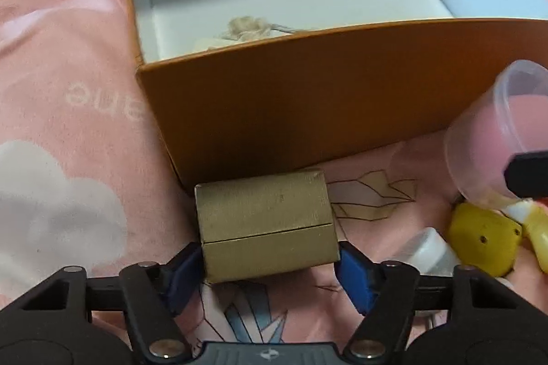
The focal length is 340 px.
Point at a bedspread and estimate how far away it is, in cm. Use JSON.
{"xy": [34, 162], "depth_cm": 12.7}
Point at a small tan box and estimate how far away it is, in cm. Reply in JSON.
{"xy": [260, 226], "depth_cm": 13.7}
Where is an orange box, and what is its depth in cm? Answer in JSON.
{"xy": [413, 1], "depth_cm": 29.6}
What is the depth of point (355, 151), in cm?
21.2
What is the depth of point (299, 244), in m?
0.137
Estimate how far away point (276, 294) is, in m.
0.176
